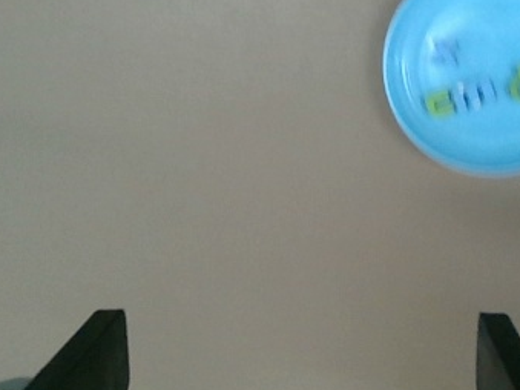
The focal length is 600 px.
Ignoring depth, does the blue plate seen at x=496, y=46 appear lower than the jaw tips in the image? No.
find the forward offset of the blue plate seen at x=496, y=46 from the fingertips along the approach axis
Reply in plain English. The axial distance from the jaws to the blue plate is 16.0 inches.
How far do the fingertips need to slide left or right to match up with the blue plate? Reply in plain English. The lateral shift required before the jaws line up with the blue plate is 6.2 inches to the right.
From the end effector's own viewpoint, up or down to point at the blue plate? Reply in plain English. In the gripper's camera frame, the direction toward the blue plate is up.
